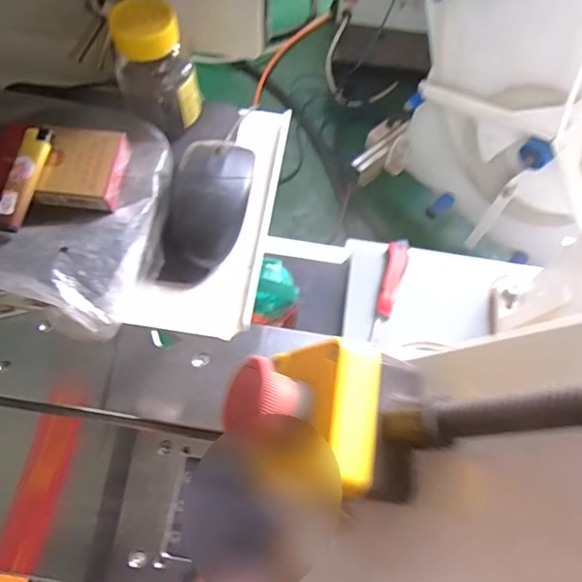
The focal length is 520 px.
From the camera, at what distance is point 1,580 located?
111.5 cm

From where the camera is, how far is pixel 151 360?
0.516 m

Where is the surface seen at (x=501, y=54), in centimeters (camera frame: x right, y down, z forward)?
(49.1, -55.1, 120.1)

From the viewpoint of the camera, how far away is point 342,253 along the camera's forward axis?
95.2cm

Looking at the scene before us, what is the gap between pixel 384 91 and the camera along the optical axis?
186.8 centimetres

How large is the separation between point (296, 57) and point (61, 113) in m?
1.594

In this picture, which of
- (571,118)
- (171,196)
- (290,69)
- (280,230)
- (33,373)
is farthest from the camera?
(290,69)

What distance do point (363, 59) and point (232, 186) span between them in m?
1.513

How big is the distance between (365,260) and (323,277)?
0.081 m

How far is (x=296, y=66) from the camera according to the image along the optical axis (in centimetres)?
185.2

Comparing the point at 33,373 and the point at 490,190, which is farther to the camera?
the point at 490,190

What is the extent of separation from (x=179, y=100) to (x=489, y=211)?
47.08 inches

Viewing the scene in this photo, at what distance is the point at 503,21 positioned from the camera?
1.146 meters

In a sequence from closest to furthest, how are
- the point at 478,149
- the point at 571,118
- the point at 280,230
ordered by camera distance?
the point at 571,118
the point at 478,149
the point at 280,230

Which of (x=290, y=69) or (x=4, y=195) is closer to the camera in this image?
(x=4, y=195)

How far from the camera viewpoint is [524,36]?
1143mm

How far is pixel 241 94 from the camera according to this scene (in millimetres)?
1804

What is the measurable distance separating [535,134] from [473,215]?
0.378m

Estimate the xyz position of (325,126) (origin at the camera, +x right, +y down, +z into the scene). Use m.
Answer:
(0.120, -0.580, 1.829)

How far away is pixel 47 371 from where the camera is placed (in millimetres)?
550

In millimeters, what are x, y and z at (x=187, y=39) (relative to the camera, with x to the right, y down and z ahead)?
(-89, -217, 444)

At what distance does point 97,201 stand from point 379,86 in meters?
1.679

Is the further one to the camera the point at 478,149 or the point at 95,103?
the point at 478,149
